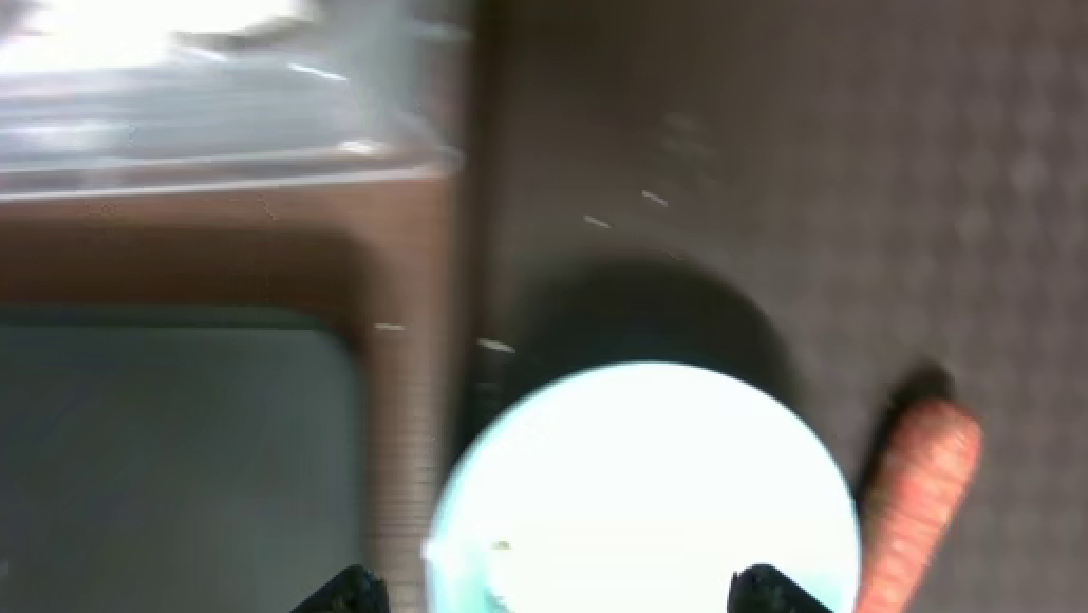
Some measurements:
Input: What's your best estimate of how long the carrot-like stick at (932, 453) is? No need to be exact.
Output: 0.07 m
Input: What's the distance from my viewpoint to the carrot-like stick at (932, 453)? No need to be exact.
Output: 0.22 m
